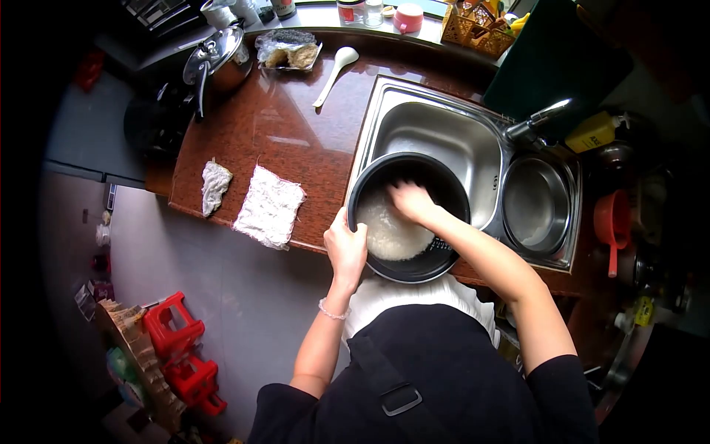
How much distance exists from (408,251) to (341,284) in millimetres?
219

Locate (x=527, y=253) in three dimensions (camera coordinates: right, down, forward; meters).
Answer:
(0.442, 0.088, 0.595)

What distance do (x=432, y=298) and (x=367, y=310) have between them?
12.0 centimetres

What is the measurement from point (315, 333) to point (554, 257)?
764mm

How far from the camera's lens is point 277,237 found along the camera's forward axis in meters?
0.52

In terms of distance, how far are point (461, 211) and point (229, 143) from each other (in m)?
0.64

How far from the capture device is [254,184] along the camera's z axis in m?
0.52

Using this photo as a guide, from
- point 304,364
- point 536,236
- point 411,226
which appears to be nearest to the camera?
point 304,364

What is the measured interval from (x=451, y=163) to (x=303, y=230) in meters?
0.56

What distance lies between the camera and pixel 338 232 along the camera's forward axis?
34.1 centimetres

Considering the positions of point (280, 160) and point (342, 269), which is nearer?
point (342, 269)

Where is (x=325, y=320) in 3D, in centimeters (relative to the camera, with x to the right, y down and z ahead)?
(-9.0, 14.9, 32.4)

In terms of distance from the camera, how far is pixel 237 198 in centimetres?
51.8

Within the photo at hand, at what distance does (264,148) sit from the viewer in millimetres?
525

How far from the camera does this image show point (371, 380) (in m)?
0.19

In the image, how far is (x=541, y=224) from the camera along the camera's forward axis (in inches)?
26.91

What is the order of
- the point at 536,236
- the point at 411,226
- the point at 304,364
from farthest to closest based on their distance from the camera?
the point at 536,236 → the point at 411,226 → the point at 304,364

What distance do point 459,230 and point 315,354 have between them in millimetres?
307

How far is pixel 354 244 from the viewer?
0.34 m

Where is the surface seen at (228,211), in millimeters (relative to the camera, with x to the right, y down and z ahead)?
(-423, -36, 517)

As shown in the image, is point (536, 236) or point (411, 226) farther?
point (536, 236)

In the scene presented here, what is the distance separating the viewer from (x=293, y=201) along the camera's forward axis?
0.52 metres
